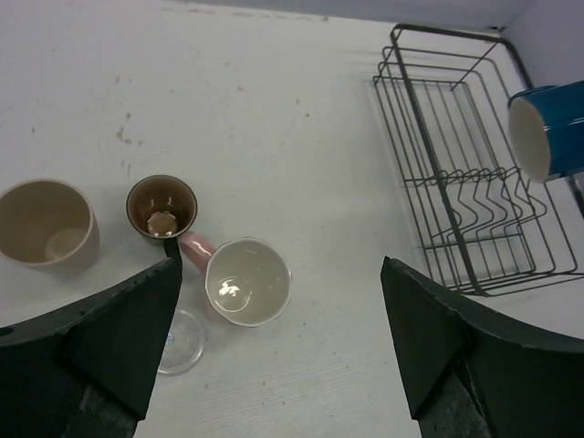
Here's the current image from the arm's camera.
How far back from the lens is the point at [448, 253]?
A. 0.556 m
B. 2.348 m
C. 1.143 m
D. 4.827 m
A. 0.556 m
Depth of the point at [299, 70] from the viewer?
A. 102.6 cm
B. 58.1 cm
B. 58.1 cm
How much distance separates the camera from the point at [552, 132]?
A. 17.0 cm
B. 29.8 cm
B. 29.8 cm
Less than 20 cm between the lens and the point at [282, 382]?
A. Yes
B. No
B. No
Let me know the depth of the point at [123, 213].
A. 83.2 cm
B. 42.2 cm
B. 42.2 cm
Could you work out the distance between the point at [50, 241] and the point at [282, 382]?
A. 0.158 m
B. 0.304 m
B. 0.304 m
